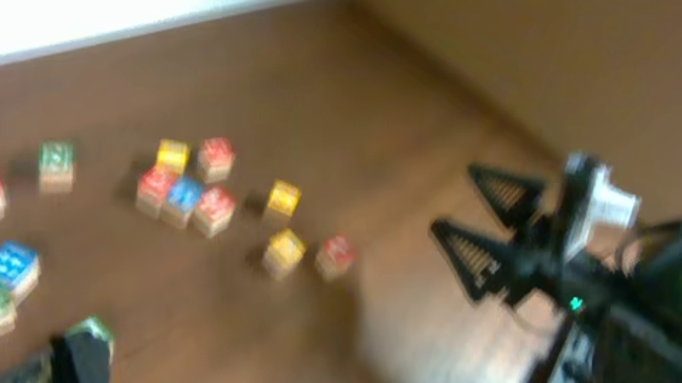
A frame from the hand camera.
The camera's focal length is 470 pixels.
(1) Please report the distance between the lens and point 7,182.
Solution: 48.0 centimetres.
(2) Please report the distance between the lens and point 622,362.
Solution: 7.9 centimetres.
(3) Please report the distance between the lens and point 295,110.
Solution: 73.2 centimetres.
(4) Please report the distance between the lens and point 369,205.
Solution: 65.7 centimetres.
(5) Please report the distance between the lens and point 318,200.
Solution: 62.6 centimetres.
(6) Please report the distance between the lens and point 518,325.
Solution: 61.5 centimetres.
